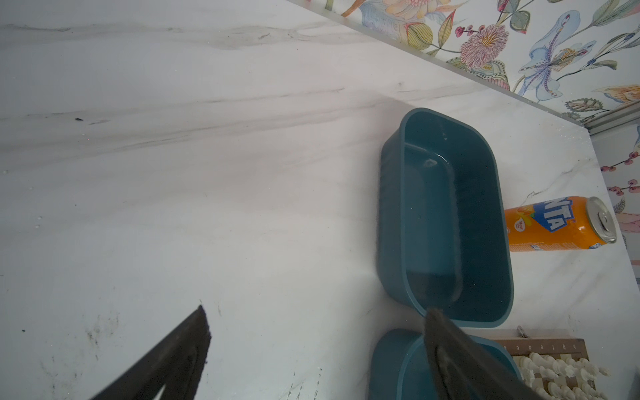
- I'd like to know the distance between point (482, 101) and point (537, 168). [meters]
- It's about 0.175 m.
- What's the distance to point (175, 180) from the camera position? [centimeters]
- That's 24.0 cm.
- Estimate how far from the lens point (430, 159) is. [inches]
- About 14.6 in from the camera.
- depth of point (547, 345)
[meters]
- Roughly 0.333 m from the viewpoint.
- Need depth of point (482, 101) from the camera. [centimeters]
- Close to 46.8 cm.
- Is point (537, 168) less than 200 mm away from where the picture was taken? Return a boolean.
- False
